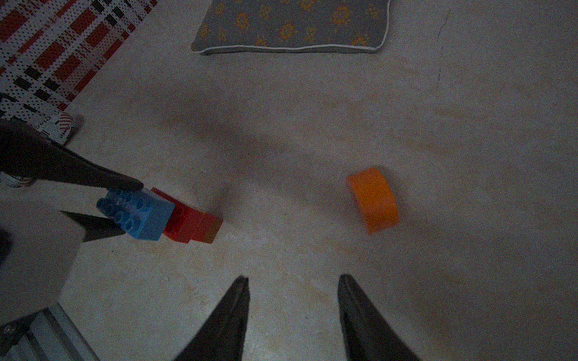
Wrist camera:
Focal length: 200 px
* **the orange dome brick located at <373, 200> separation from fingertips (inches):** 5.3
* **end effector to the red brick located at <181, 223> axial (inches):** 3.7
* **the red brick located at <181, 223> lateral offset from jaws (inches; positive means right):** -4.2
